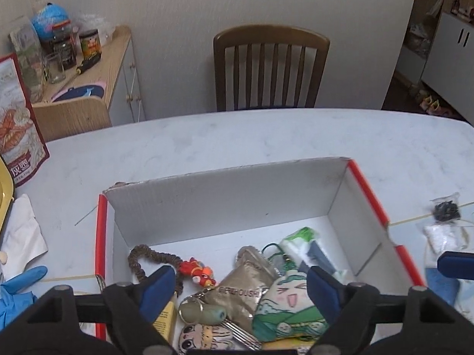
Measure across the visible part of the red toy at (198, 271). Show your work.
Real size ≈ 4.5 cm
Opposite edges: (181, 262), (216, 282)
Apparent size = √((216 - 181)² + (282 - 262)²) = 40 px
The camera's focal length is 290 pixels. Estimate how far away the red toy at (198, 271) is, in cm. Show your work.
Depth = focal length × real size / apparent size = 290 × 4.5 / 40 = 32.6 cm
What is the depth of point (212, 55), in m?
1.026
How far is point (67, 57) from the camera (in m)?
0.629
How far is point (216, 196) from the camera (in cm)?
30.9
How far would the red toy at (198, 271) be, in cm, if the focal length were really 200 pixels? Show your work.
Depth = focal length × real size / apparent size = 200 × 4.5 / 40 = 22.5 cm
